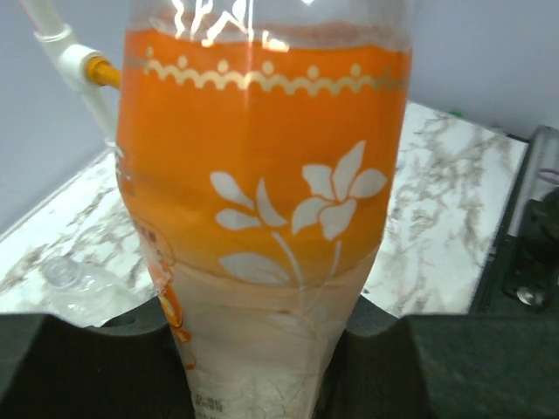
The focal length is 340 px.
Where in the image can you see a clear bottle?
[74,281]

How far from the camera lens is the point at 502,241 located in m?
0.559

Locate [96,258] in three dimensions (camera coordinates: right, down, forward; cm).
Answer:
(-30.7, 7.5, 56.2)

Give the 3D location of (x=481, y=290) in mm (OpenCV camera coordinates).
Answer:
(306, 117, 520)

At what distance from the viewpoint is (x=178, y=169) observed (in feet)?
0.180

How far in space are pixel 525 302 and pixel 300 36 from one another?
596mm

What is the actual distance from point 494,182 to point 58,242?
790 millimetres

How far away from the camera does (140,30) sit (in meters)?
0.052

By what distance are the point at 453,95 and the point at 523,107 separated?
13.6 cm

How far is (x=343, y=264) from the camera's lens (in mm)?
63

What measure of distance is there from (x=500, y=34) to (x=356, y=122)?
757mm

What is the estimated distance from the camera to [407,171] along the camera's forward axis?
2.132 ft

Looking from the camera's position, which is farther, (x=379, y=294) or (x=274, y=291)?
(x=379, y=294)

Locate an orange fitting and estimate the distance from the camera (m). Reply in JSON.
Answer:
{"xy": [100, 72], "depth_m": 0.343}

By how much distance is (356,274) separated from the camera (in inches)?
2.65

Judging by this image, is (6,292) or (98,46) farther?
(98,46)

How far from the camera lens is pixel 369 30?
0.051 metres

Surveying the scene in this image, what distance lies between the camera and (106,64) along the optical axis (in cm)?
34.8

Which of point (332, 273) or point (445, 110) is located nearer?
point (332, 273)

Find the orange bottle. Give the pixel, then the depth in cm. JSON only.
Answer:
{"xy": [262, 175], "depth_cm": 5.3}
